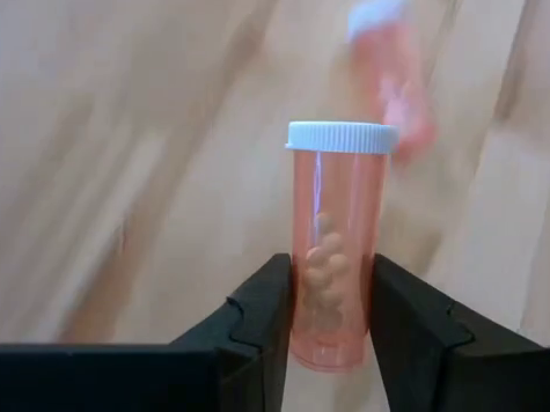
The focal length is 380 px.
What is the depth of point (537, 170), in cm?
19.7
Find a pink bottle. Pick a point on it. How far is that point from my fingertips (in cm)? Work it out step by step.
Where the fingertips would meet: pixel (334, 272), depth ≈ 11.0 cm
Pink bottle: pixel (342, 149), depth ≈ 8.5 cm
Ahead = object depth − fingertip depth = 8.5 − 11.0 = -2.5 cm
Right of the fingertips ≈ -0.1 cm
Down from the fingertips ≈ -3.2 cm
Distance = √(ahead² + right² + down²) = √((-2.5)² + (-0.1)² + (-3.2)²) = 4.1 cm
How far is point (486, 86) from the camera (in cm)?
19.8
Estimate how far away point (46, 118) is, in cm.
13.9
